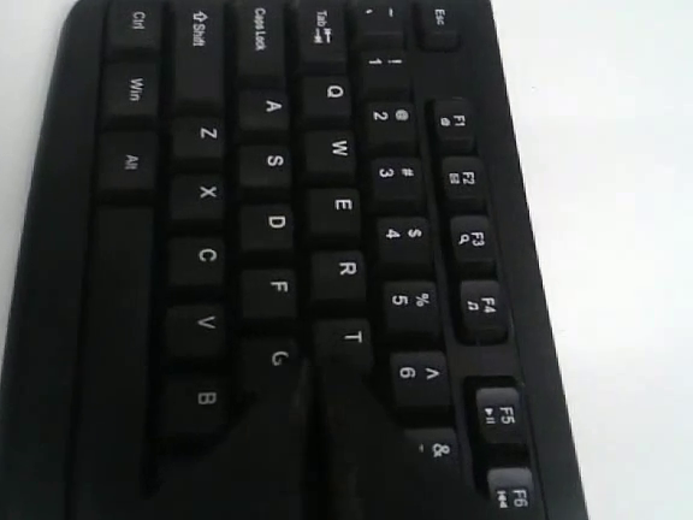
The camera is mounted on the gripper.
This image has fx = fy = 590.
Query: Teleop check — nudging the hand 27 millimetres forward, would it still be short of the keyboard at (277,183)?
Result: yes
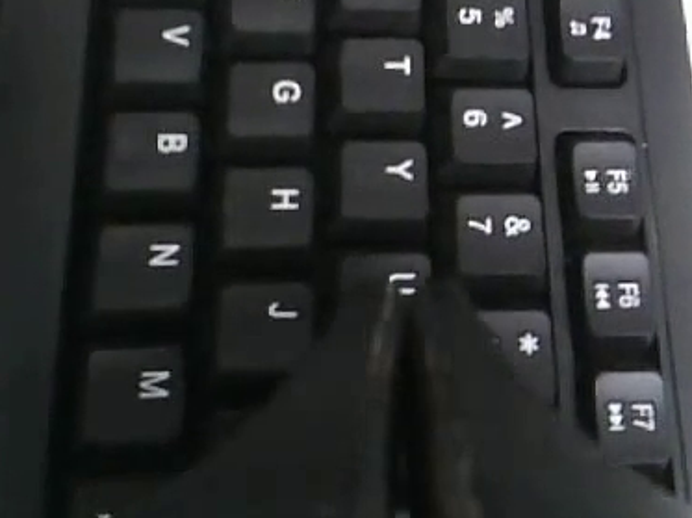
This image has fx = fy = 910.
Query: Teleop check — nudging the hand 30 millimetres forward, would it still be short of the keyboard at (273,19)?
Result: yes
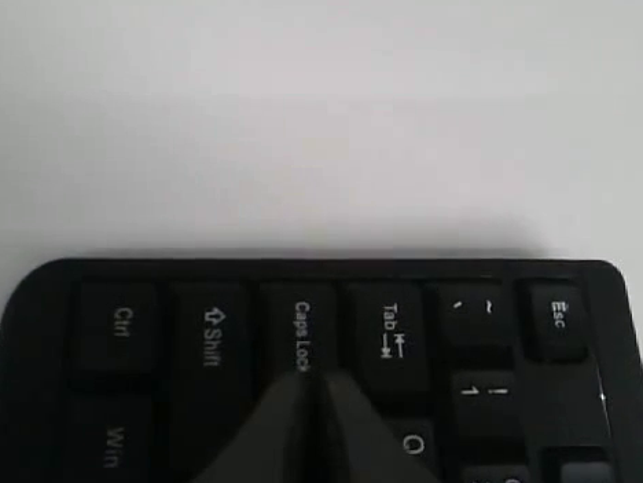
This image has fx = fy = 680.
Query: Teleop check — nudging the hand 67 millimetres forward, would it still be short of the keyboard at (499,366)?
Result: no
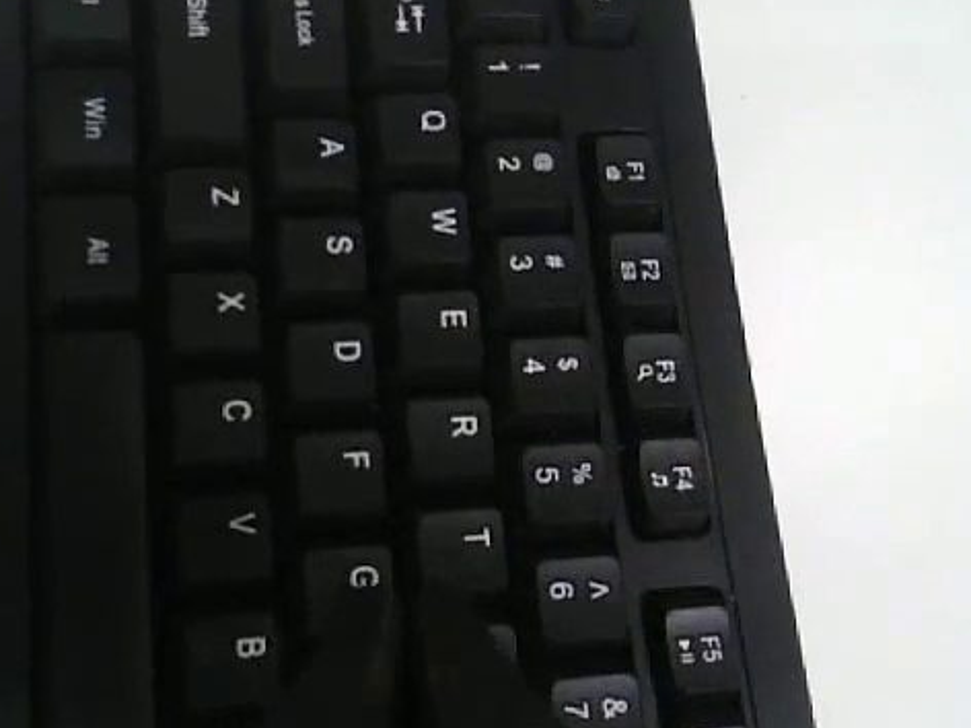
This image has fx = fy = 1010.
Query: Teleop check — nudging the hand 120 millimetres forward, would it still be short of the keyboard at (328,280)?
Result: no
